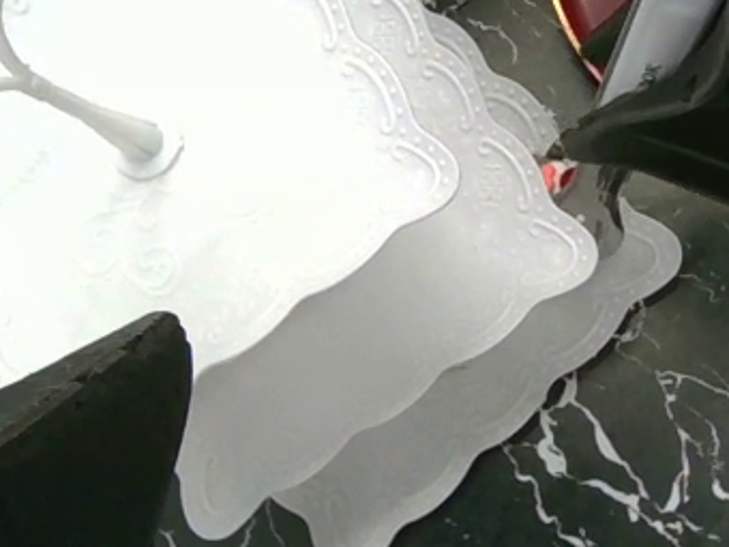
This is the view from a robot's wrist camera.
- How far off is the point at (245, 344) from whoever took this picture?
[a] 26 centimeters
[b] 129 centimeters
[c] 76 centimeters
[d] 44 centimeters
- a
- Distance of the point at (7, 50) from the lens?
[a] 22 centimeters
[b] 60 centimeters
[c] 37 centimeters
[d] 99 centimeters
- a
- From where this photo was taken, how far away is the point at (477, 204)?
[a] 84 centimeters
[b] 37 centimeters
[c] 25 centimeters
[d] 56 centimeters
- b
- Find the difference in distance from the camera, the point at (442, 449) versus the point at (123, 183).
[a] 79 centimeters
[b] 20 centimeters
[c] 50 centimeters
[d] 32 centimeters
- b
- Depth estimate for the point at (191, 442), please.
[a] 19 centimeters
[b] 10 centimeters
[c] 78 centimeters
[d] 39 centimeters
- d
